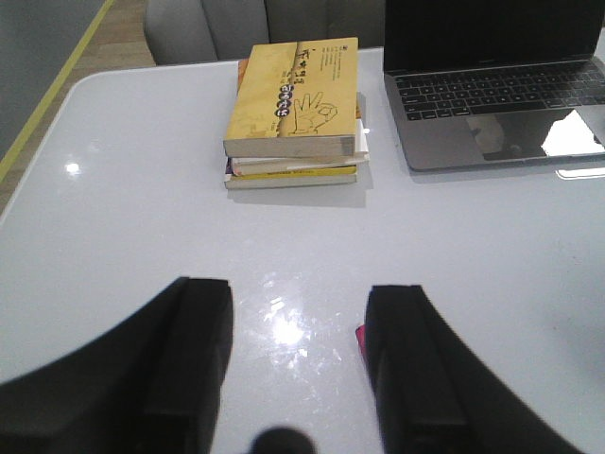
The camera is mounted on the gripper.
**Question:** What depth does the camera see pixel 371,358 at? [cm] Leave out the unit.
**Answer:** 10.4

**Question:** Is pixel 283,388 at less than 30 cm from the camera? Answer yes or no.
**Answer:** No

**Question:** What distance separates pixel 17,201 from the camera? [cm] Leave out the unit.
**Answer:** 55.6

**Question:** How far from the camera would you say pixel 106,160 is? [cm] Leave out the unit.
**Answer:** 60.0

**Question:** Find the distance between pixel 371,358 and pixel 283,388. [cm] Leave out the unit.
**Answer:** 29.7

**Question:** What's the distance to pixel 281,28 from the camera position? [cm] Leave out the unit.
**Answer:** 100.0

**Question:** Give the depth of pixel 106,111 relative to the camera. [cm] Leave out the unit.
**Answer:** 67.8

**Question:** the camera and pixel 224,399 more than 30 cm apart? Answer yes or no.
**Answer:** Yes

